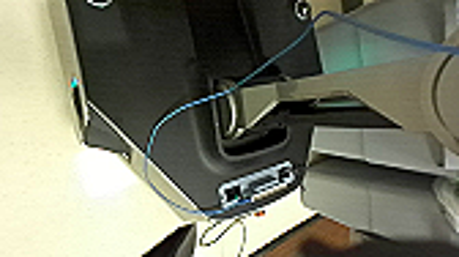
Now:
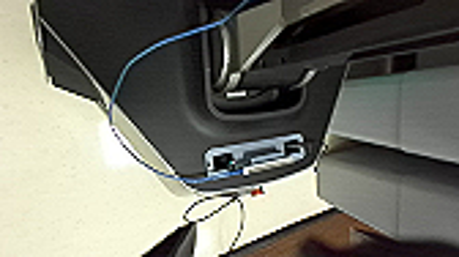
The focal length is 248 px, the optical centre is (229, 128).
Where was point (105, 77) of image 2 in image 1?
[139, 138]
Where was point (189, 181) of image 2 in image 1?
[209, 214]
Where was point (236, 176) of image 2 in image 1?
[244, 204]
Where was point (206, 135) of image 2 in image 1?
[218, 174]
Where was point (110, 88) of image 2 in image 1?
[144, 147]
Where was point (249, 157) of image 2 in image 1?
[253, 187]
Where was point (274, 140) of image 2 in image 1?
[270, 170]
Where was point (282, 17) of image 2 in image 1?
[277, 95]
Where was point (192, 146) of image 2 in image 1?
[208, 184]
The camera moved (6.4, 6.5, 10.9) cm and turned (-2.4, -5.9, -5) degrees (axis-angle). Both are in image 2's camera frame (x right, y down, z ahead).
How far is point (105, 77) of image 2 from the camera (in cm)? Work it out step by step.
Same point in image 1: (139, 138)
Lens distortion: small
With the camera's turn undone = (139, 138) rotated by (2.4, 5.9, 5) degrees = (167, 121)
Parallax in x = 167 - 105 = 62 px
Pixels from centre = 167 - 229 = -62 px
Depth = (focal length * move right - pixels from centre * move ahead) / parallax = (248 * 6.4 - (-62) * 10.9) / 62 = (1587.2 - (-675.8)) / 62 = 2263 / 62 = 36.5 cm
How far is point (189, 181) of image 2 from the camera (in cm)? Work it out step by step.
Same point in image 1: (209, 214)
Lens distortion: small
With the camera's turn undone = (209, 214) rotated by (2.4, 5.9, 5) degrees = (228, 201)
Parallax in x = 228 - 189 = 39 px
Pixels from centre = 228 - 229 = -1 px
Depth = (focal length * move right - pixels from centre * move ahead) / parallax = (248 * 6.4 - (-1) * 10.9) / 39 = (1587.2 - (-10.9)) / 39 = 1598.1 / 39 = 41.0 cm
